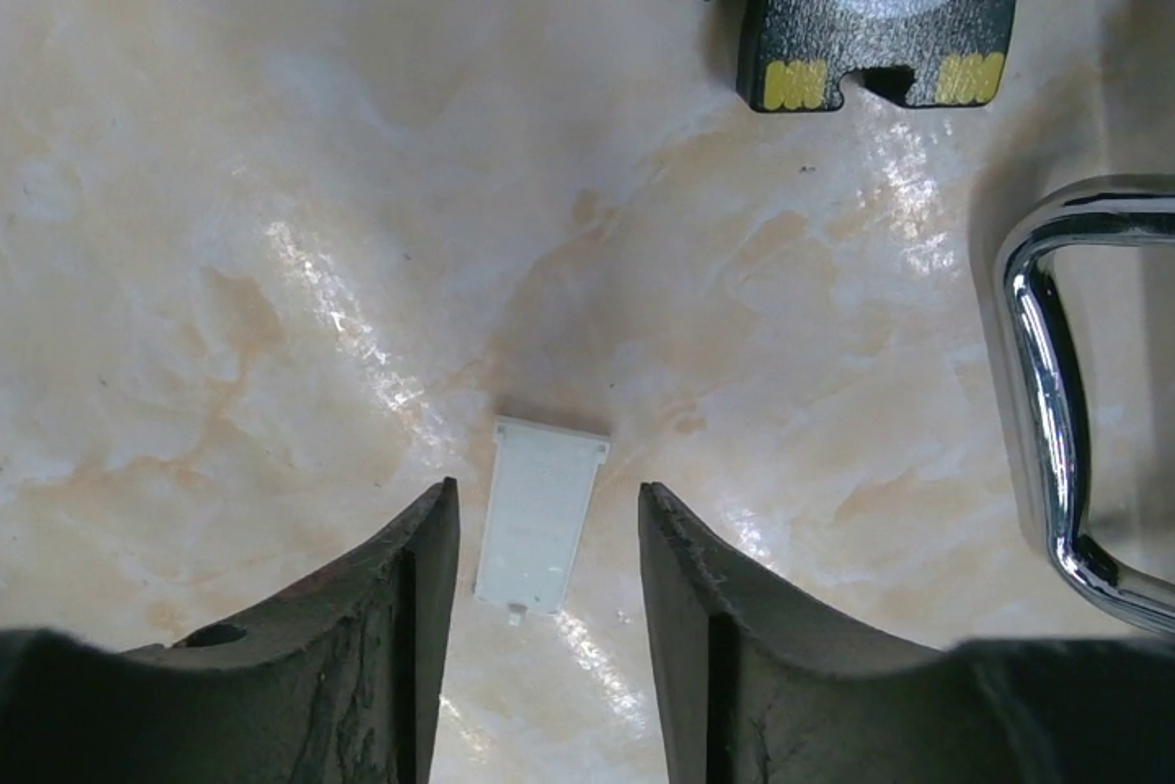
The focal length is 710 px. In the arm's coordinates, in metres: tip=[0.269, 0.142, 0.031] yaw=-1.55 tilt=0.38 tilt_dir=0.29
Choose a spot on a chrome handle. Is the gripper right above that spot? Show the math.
Chrome handle: pixel (1135, 208)
Where the gripper would land: (557, 447)
Error right in the picture ≈ 0.089 m
Error up in the picture ≈ 0.064 m
Picture right, in the arm's axes = (cos(yaw), sin(yaw)) = (cos(-1.55), sin(-1.55)) = (0.021, -1.000)
Picture up, in the arm's axes = (-sin(yaw), cos(yaw)) = (1.000, 0.021)
Move = error right · picture right + error up · picture up = 0.089 · (0.021, -1.000) + 0.064 · (1.000, 0.021) = (0.066, -0.088) m
Goal = tip + move = (0.269, 0.142) + (0.066, -0.088) = (0.335, 0.054) m
Distance to move = √(0.066² + (-0.088)²) = 0.110 m
Lined up (within 0.02 m)? 0.110 ≥ 0.02, so no
